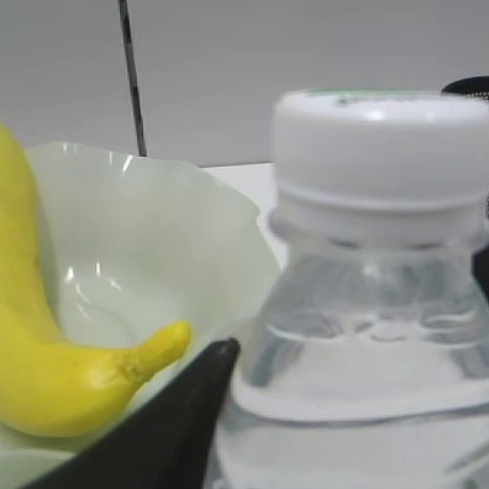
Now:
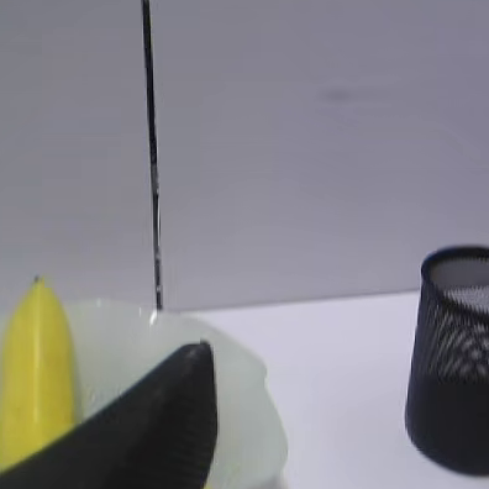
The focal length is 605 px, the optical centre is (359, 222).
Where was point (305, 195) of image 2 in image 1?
[302, 31]
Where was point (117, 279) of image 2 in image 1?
[93, 130]
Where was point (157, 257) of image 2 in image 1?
[135, 101]
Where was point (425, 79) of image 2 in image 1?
out of view
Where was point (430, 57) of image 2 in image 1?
out of view
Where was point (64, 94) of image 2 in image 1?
out of view
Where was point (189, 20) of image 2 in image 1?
out of view
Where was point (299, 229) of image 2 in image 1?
[296, 73]
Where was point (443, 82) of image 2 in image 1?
out of view
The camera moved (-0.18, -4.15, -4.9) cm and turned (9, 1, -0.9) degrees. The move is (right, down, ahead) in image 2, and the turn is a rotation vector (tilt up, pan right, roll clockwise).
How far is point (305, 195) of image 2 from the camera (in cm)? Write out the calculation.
Match in image 1: (302, 31)
Lens distortion: small
Without the rotation = (302, 31) rotated by (-9, -1, 0.9) degrees = (296, 130)
Disparity in y = 130 − 195 = -65 px
Pixels from centre = 130 − 222 = -92 px
Depth = (focal length × move down − pixels from centre × move ahead) ÷ disparity = (605 × (-4.15) − (-92) × (-4.9)) ÷ (-65) = (-2510.75 − 450.8) ÷ (-65) = -2961.55 ÷ (-65) = 45.6 cm
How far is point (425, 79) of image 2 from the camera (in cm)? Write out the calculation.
Match in image 1: out of view, so can't triangulate
Estimated depth ≈ 45.2 cm
